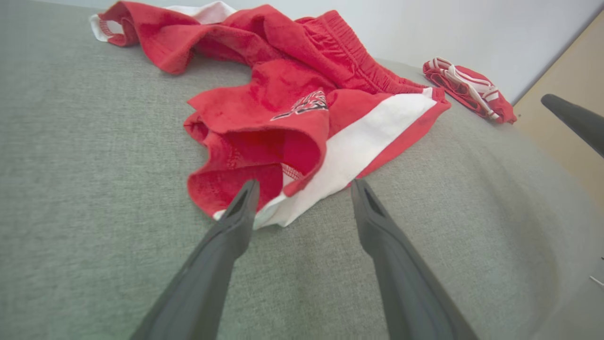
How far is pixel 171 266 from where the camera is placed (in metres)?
0.110

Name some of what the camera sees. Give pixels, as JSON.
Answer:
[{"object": "shorts", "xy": [292, 141]}]

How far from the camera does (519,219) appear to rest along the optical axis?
0.237 metres

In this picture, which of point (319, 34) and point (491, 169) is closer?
point (319, 34)

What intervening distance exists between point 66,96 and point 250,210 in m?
0.164

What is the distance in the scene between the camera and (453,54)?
0.762 m

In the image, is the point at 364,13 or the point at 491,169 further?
the point at 364,13

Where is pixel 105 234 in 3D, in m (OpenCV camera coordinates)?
(-0.097, 0.027, 0.107)

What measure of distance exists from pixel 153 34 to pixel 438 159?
30.7 centimetres

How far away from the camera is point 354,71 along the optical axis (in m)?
0.232

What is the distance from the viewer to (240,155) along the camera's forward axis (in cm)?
14.6

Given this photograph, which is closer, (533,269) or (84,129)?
(84,129)

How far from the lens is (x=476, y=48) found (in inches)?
30.37

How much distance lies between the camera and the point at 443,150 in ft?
0.883

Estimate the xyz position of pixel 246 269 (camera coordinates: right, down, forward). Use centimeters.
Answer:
(-3.0, 4.8, 12.1)

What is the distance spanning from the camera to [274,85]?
0.652 feet

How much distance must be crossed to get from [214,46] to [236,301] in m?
0.222

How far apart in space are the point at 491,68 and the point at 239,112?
3.697ft
